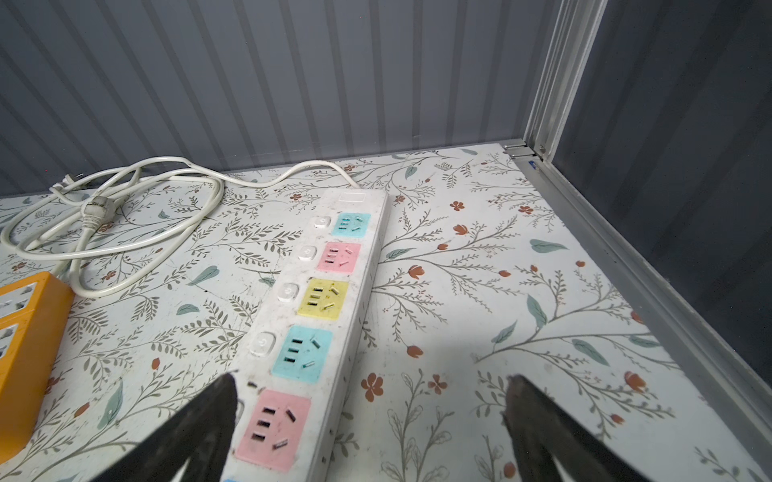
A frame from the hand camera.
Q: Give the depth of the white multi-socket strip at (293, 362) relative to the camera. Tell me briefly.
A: 18.3 cm from the camera.
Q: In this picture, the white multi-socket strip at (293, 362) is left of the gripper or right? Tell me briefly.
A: Left, no doubt.
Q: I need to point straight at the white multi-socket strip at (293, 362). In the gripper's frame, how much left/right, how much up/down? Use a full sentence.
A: Move the gripper 5.1 cm to the left and 6.7 cm down.
